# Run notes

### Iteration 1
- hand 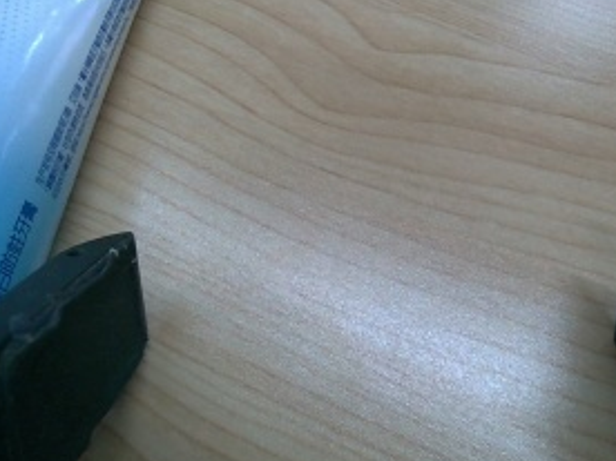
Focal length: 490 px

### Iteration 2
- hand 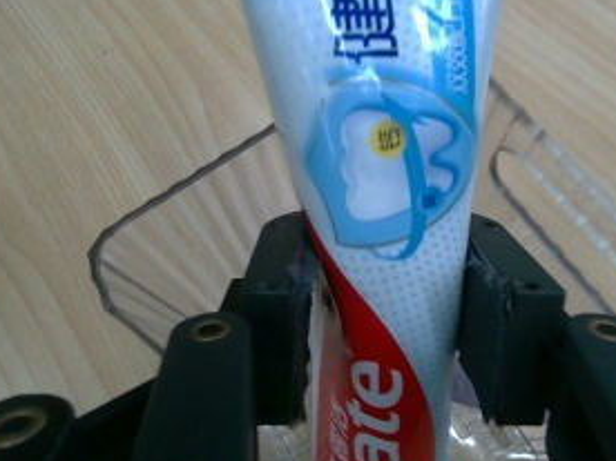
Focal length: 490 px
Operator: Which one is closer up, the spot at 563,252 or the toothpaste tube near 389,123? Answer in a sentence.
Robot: Comparing how far the spot at 563,252 and the toothpaste tube near 389,123 are from the camera, the nearer is the toothpaste tube near 389,123.
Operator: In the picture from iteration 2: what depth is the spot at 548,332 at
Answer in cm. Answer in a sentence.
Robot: The distance from the camera to the spot at 548,332 is 7.0 cm.
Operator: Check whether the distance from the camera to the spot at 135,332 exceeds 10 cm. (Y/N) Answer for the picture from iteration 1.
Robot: N
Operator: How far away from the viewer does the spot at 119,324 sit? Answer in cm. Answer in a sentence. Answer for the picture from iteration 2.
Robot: The camera depth at the spot at 119,324 is 20.6 cm.
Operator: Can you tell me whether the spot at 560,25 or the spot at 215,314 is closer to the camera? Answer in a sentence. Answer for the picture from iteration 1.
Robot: The nearer to the camera, of the spot at 560,25 and the spot at 215,314, is the spot at 215,314.
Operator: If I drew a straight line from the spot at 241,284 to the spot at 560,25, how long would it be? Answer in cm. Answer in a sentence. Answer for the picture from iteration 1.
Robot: The estimated distance from the spot at 560,25 to the spot at 241,284 is 11.3 cm.
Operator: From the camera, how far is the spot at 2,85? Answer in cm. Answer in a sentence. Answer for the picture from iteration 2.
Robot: The distance from the camera to the spot at 2,85 is 26.6 cm.
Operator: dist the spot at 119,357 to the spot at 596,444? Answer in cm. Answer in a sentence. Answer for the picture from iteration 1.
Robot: The actual distance between the spot at 119,357 and the spot at 596,444 is close to 8.6 cm.
